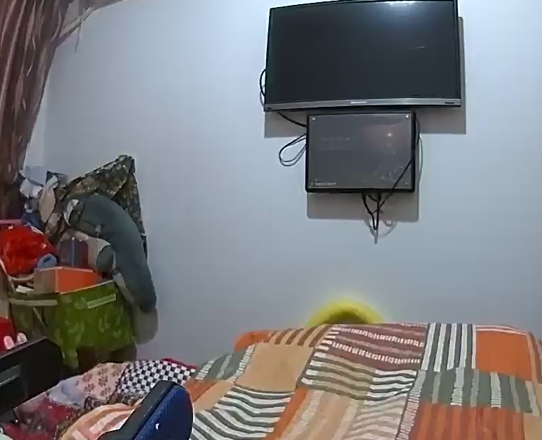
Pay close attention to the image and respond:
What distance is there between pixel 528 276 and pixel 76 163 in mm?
2095

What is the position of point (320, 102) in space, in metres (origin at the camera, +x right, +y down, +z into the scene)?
(0.165, -0.427, 1.528)

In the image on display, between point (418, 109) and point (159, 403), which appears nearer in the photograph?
point (159, 403)

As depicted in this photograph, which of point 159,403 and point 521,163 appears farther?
point 521,163

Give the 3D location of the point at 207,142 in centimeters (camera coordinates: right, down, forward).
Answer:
(-27.0, -32.2, 178.0)

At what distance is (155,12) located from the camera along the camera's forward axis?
1.887 meters

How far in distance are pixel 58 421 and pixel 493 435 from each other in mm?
978

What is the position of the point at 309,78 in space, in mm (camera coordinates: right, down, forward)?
(123, -520, 1542)

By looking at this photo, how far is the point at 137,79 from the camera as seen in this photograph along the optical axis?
6.274 feet

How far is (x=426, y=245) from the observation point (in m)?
1.477

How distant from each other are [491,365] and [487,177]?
2.928ft

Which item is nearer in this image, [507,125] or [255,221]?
[507,125]

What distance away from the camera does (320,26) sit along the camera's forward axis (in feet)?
5.007

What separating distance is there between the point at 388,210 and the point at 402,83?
462 mm

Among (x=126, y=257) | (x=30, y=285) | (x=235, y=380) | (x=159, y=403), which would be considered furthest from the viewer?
(x=126, y=257)

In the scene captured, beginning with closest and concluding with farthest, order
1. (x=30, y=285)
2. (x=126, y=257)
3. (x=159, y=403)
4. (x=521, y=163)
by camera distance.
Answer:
(x=159, y=403) → (x=521, y=163) → (x=30, y=285) → (x=126, y=257)

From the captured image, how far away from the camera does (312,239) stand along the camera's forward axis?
163.0cm

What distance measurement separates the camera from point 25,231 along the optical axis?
5.730 feet

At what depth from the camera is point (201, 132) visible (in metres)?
1.791

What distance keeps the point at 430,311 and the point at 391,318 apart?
0.489ft

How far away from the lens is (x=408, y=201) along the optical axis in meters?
1.496

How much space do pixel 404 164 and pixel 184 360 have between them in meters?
1.251

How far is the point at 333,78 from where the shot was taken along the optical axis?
4.955 ft
